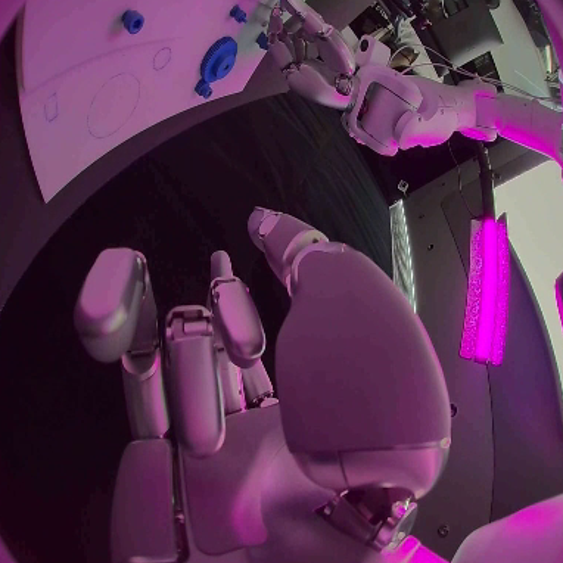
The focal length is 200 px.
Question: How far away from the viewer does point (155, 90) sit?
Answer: Its depth is about 164 mm.

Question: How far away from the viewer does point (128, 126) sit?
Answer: Its depth is about 167 mm.

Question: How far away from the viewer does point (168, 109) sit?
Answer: Its depth is about 214 mm.

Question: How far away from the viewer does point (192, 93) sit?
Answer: Its depth is about 232 mm.

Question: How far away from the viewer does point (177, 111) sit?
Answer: Its depth is about 234 mm.

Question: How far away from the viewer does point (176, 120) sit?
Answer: Its depth is about 266 mm.

